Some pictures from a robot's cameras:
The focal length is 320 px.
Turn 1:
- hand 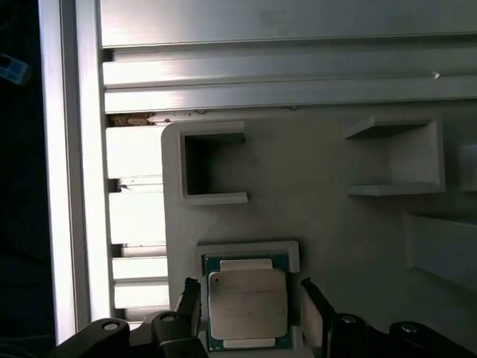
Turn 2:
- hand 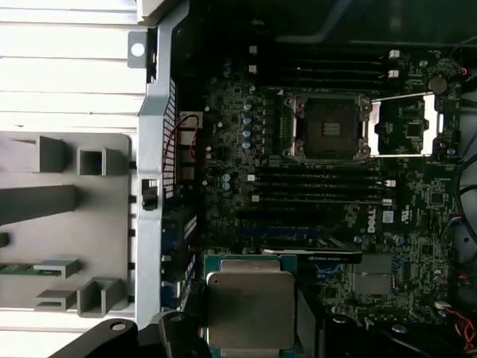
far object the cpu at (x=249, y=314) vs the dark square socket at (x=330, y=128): the dark square socket
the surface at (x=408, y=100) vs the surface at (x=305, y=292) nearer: the surface at (x=305, y=292)
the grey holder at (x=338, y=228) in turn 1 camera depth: 19 cm
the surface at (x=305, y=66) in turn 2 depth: 35 cm
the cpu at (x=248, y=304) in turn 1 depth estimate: 17 cm
